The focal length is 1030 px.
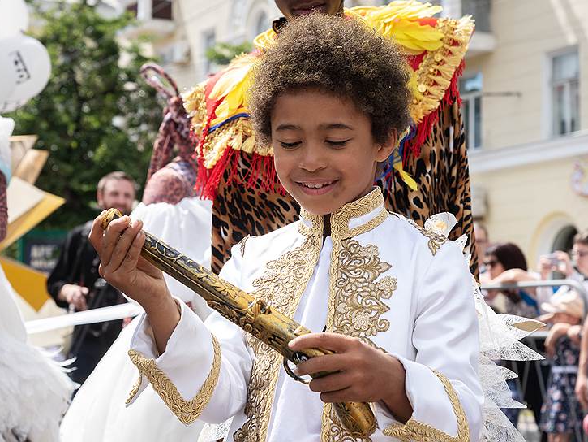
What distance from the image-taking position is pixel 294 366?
7.45 feet

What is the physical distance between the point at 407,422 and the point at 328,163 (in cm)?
58

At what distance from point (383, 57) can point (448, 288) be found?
53 centimetres

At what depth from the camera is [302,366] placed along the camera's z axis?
1.88 meters

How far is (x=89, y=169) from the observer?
21222mm

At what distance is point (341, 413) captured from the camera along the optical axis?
2.05 meters

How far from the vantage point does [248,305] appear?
6.65ft

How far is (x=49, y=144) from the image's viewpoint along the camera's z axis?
2091 cm

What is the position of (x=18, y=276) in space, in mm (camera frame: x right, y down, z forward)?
(-3561, 717, 13336)

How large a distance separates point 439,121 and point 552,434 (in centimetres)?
424

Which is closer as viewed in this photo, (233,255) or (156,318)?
(156,318)

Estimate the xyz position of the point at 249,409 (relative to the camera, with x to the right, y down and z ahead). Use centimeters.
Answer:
(-10, 43, 236)

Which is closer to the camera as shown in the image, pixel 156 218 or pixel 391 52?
pixel 391 52

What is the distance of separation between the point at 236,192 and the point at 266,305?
1217 millimetres

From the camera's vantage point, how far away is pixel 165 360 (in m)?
2.18

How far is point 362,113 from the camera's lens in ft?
7.41

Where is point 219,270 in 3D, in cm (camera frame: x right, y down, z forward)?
(-23, 15, 320)

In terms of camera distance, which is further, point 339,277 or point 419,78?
point 419,78

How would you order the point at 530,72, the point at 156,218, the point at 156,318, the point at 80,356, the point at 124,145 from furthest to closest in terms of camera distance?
the point at 124,145 → the point at 530,72 → the point at 80,356 → the point at 156,218 → the point at 156,318

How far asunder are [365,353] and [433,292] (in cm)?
36

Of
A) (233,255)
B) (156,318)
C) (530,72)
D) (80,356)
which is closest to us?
(156,318)

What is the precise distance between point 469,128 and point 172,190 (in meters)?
14.6

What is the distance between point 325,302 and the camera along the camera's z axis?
2.38m
